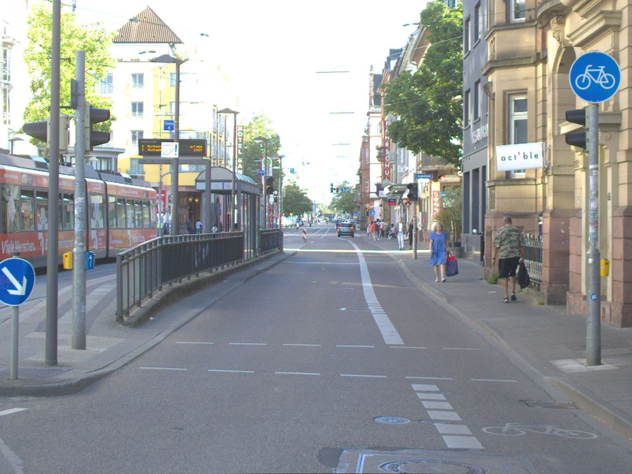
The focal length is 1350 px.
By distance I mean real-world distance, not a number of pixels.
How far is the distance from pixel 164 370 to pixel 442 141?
48495mm

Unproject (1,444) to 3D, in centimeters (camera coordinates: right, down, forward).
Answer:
(-194, 127, 837)

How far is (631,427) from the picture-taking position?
10.7 meters

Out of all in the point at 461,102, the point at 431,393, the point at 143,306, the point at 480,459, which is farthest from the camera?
the point at 461,102

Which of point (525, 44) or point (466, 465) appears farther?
point (525, 44)

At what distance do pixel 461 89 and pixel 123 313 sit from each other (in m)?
44.0

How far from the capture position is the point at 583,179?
26260 mm

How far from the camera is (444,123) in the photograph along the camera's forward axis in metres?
61.7

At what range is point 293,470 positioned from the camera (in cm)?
796

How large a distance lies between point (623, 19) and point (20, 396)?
1249 cm

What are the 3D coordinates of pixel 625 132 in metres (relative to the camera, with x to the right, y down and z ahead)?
(4.68, -1.56, 20.40)

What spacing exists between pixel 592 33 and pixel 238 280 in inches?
556

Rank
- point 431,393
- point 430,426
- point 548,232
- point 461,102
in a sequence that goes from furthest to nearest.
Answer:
point 461,102 > point 548,232 > point 431,393 > point 430,426

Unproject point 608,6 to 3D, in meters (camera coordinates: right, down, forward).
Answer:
(4.53, -3.55, 20.88)

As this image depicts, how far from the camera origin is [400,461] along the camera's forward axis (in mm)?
8696

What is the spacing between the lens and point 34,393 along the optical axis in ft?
36.6

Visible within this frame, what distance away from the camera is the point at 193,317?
22380mm

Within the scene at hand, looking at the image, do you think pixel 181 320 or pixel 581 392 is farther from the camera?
pixel 181 320

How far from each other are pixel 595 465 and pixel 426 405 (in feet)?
10.2

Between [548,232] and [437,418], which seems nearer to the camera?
[437,418]

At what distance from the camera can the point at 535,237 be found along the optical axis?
3332 centimetres

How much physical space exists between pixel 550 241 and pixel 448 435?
2317 centimetres

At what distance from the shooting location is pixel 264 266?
1792 inches
